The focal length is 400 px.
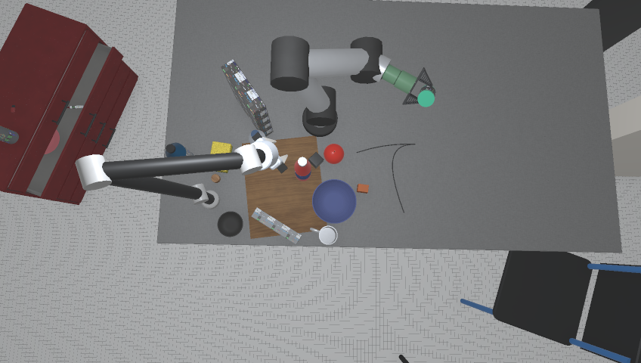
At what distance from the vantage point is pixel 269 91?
160.9 cm

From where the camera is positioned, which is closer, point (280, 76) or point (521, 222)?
point (280, 76)

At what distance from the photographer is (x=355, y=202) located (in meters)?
1.509

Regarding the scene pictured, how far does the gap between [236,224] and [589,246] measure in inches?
53.48

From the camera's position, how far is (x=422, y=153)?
5.216 feet

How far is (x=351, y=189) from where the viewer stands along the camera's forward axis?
151.7 centimetres

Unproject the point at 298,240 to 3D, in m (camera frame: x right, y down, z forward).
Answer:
(-0.082, 0.218, 1.482)

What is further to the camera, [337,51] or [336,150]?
[336,150]

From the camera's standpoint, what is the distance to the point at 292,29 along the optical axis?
1653mm

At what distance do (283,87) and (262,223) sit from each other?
568 mm

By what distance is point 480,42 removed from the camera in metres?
1.671

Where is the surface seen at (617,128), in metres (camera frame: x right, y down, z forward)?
(1.260, -0.223, 1.706)

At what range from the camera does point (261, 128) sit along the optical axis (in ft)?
4.806

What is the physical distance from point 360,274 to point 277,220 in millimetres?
1109

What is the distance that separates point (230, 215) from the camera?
1519 millimetres

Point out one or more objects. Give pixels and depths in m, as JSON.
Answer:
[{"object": "bottle", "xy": [426, 96], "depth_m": 1.245}, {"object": "bowl", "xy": [334, 201], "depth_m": 1.544}, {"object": "cube", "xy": [316, 159], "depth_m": 1.529}]

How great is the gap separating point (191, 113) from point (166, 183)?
22.74 inches

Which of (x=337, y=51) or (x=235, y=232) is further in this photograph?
(x=235, y=232)
